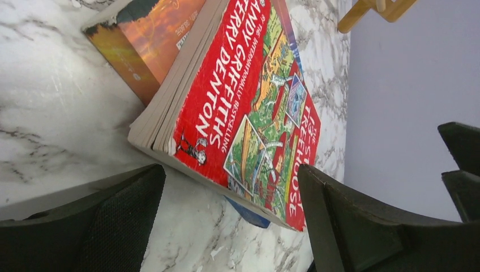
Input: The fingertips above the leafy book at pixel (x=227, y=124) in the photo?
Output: no
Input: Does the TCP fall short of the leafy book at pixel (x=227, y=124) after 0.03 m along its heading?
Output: no
